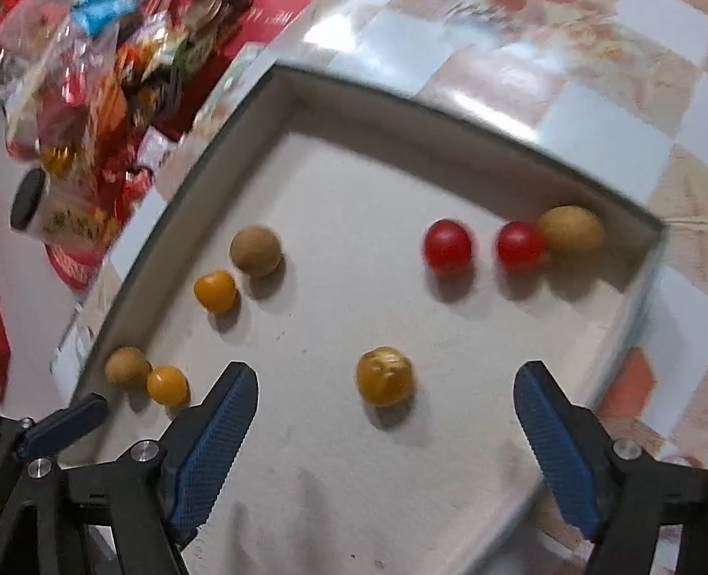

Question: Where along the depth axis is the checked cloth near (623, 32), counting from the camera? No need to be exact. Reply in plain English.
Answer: Somewhere near 16 cm.

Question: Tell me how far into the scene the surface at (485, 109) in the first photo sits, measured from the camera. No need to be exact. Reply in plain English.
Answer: The surface at (485, 109) in the first photo sits about 18 cm away.

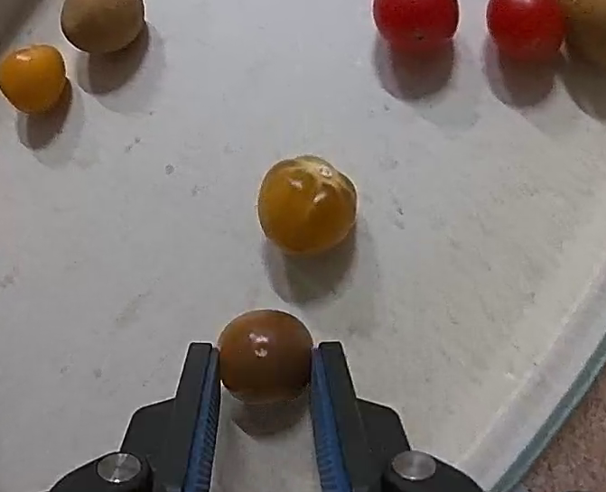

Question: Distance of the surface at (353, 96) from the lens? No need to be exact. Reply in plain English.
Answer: I'd say 14 cm.

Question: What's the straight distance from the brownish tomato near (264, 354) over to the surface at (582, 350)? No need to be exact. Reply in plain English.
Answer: Close to 7 cm.

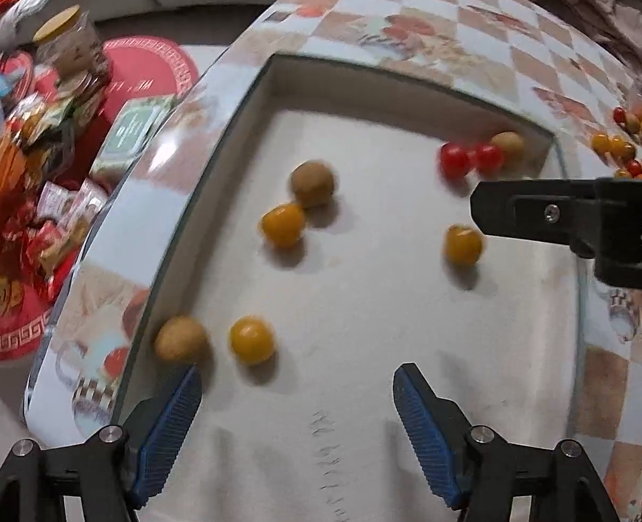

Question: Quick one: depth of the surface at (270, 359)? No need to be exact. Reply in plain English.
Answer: The surface at (270, 359) sits about 15 cm away.

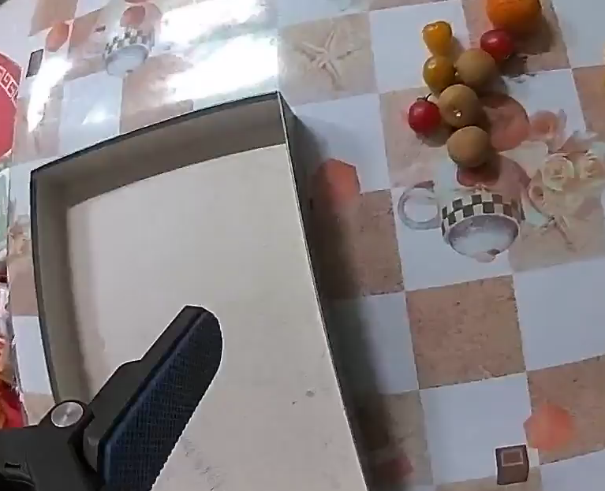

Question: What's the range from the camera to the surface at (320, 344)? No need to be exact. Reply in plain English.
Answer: About 29 cm from the camera.

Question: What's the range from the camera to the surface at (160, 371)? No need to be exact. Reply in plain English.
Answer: Approximately 9 cm.

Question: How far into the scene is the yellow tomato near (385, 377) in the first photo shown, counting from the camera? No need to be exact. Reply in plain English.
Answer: Looks like 15 cm.

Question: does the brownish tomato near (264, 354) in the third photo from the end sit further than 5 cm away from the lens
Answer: yes

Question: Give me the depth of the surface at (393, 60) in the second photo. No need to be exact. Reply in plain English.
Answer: Around 14 cm.

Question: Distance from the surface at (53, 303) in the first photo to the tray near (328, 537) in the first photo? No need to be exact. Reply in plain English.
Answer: Just about 164 cm.

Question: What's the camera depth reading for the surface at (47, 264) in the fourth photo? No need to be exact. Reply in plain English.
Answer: Depth: 33 cm.

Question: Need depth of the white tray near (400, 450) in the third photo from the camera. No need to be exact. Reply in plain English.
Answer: 13 cm or so.

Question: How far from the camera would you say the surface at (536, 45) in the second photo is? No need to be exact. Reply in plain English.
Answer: I'd estimate 12 cm.

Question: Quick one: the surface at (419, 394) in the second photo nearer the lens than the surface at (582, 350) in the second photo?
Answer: no

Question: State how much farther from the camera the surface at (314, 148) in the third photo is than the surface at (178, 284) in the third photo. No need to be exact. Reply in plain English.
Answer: 5 cm.

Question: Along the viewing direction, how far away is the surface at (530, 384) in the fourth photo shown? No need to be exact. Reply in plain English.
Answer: About 26 cm.

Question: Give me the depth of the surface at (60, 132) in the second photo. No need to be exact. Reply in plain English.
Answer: It's 16 cm away.

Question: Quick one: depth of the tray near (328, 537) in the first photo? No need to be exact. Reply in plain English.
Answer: It's about 16 cm away.

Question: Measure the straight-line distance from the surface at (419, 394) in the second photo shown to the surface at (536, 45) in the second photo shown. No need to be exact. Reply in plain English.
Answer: Roughly 9 cm.

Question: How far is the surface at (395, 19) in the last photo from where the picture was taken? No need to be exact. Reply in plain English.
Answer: It's roughly 30 cm from the lens.

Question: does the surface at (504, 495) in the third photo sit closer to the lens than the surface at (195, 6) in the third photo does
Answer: yes

